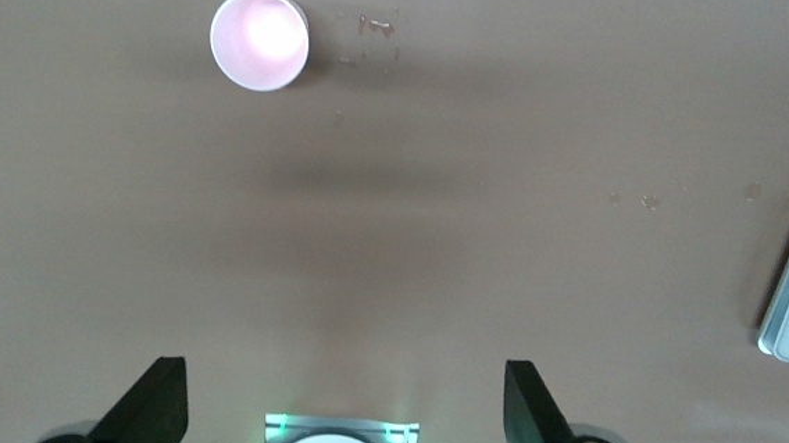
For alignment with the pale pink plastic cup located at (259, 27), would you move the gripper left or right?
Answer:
Left
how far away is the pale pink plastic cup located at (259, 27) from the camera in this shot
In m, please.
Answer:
Approximately 0.483 meters
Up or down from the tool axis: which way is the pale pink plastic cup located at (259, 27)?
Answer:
Up
